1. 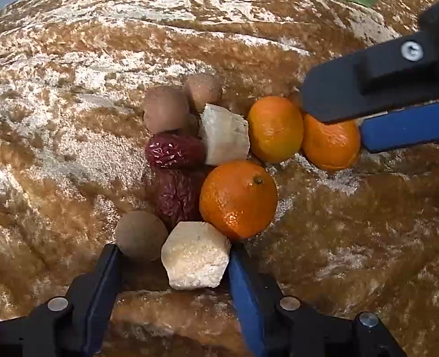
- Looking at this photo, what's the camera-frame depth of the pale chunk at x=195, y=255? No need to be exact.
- roughly 10 centimeters
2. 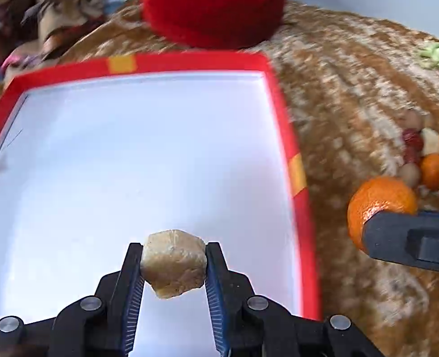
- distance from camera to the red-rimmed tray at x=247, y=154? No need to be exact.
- roughly 20 centimeters
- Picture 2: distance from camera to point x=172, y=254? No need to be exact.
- roughly 10 centimeters
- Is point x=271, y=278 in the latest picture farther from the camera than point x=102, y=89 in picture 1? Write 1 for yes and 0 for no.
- 1
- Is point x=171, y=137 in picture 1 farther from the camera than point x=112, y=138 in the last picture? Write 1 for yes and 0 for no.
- 0
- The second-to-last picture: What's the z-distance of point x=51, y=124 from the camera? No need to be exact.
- roughly 12 centimeters
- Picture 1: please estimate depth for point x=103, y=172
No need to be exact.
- roughly 12 centimeters
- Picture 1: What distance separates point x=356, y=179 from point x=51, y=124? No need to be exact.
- roughly 16 centimeters
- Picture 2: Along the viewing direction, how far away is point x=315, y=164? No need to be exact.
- roughly 21 centimeters
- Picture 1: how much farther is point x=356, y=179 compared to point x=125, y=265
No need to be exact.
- roughly 3 centimeters
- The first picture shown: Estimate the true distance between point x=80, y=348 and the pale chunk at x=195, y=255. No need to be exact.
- roughly 6 centimeters
